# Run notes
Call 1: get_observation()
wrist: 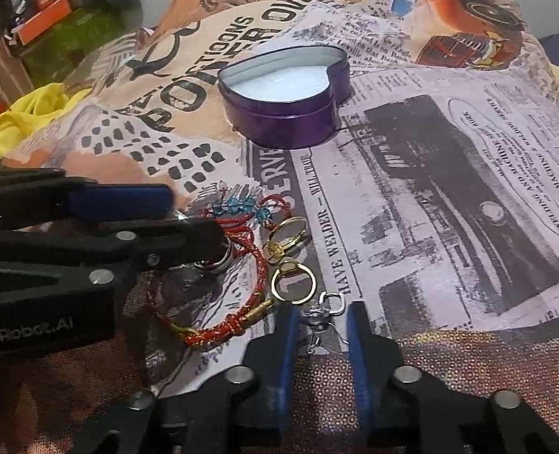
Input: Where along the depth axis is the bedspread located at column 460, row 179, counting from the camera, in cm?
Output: 15.8
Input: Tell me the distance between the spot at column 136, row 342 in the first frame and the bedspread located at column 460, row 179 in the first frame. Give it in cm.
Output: 18.0
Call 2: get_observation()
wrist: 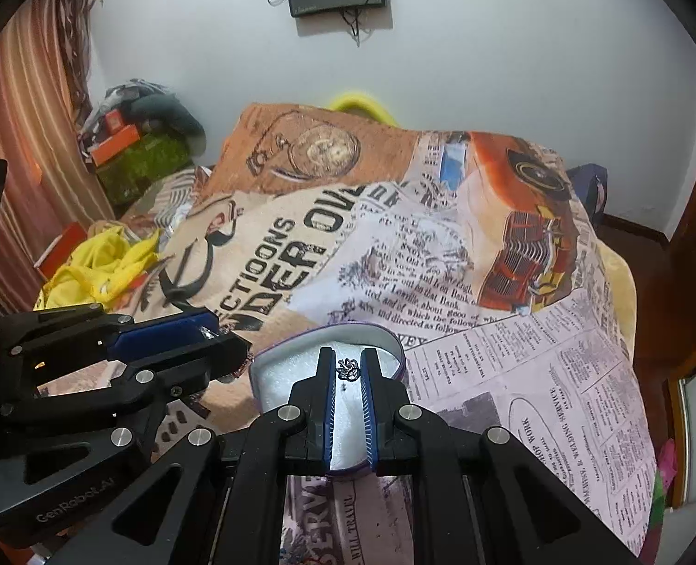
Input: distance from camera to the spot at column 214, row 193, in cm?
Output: 48.2
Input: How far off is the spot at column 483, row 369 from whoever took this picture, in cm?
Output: 18.0
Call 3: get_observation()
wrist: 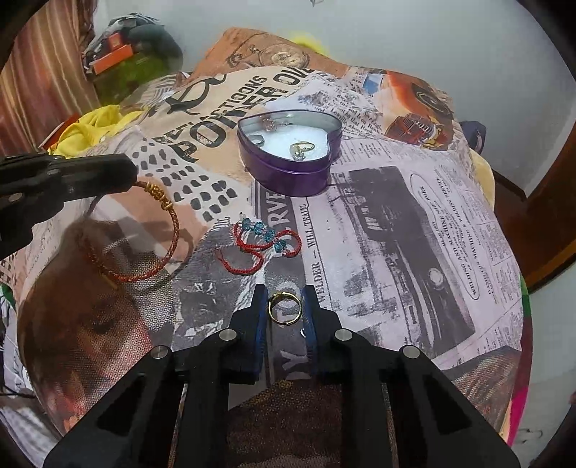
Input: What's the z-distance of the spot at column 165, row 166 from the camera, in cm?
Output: 17.9
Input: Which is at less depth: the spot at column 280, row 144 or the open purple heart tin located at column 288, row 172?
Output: open purple heart tin located at column 288, row 172
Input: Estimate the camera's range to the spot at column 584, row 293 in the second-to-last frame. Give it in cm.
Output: 22.4
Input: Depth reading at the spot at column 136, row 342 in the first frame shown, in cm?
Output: 12.4
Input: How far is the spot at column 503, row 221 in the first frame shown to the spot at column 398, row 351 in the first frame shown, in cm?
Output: 9.7
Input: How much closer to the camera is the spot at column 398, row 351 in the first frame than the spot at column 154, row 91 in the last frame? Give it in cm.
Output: 65.5
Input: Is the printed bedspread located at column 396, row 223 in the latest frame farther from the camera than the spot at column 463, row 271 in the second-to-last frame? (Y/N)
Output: N.
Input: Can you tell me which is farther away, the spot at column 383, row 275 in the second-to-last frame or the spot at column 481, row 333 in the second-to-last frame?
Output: spot at column 383, row 275 in the second-to-last frame
